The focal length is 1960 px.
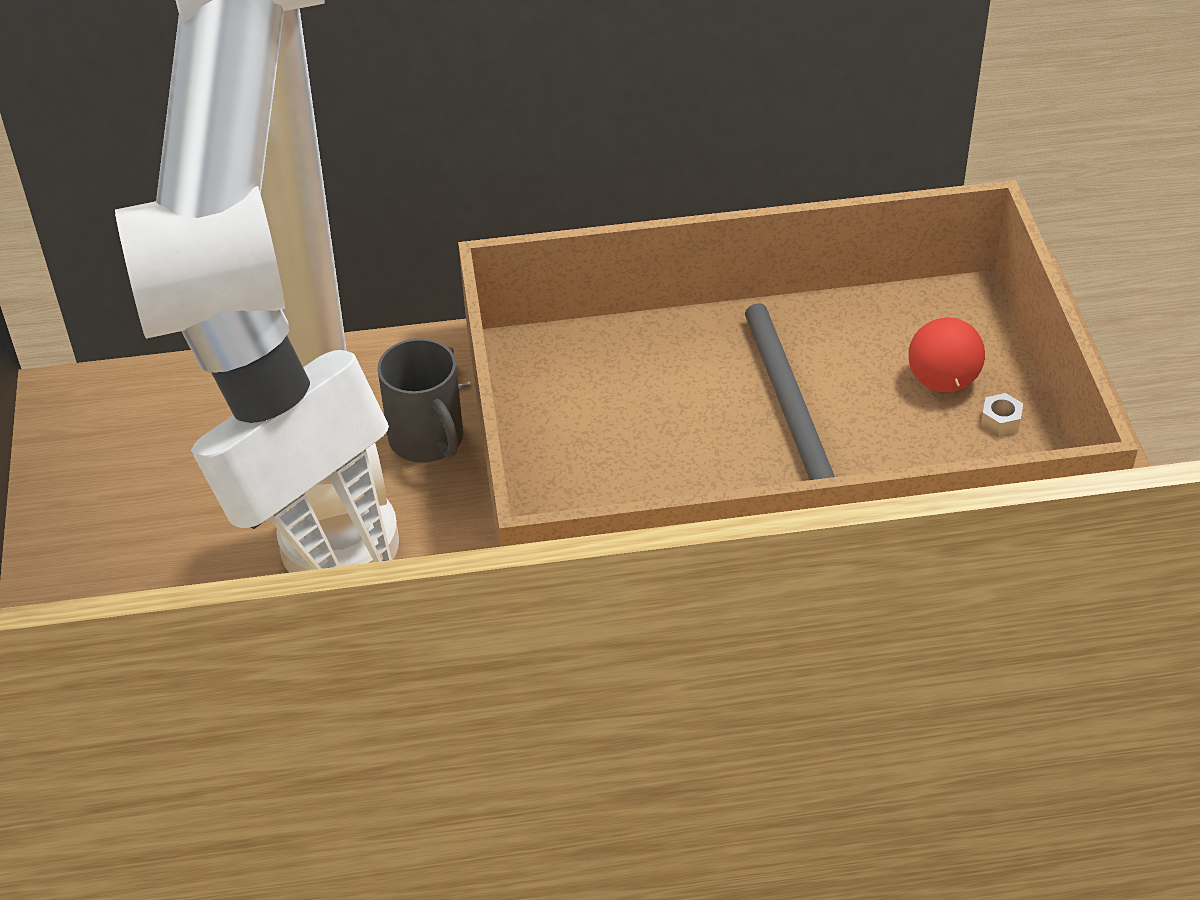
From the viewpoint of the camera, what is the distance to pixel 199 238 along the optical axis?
129.7 centimetres

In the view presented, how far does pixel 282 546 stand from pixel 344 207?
2.248 feet

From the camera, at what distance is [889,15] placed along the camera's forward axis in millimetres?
2356

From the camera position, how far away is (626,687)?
4.930ft

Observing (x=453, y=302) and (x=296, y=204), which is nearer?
(x=296, y=204)

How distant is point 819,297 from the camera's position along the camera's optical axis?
2.16 m

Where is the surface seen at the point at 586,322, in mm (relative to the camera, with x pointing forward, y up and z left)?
(2138, 139, 15)

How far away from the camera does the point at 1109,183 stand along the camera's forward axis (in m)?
3.34

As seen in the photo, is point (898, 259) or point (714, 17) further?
point (714, 17)

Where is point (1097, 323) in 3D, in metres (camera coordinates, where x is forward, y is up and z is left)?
(3.109, 0.200, -0.788)

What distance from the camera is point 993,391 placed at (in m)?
2.05

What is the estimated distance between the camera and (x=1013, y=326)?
2.12 meters

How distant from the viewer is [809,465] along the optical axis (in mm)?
1959

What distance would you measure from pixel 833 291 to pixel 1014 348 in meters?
0.21

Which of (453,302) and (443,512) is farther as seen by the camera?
(453,302)

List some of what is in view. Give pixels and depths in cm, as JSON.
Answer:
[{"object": "mug", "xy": [424, 412], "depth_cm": 195.5}]

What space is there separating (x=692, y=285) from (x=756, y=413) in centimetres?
18.0

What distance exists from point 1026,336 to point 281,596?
3.338 ft
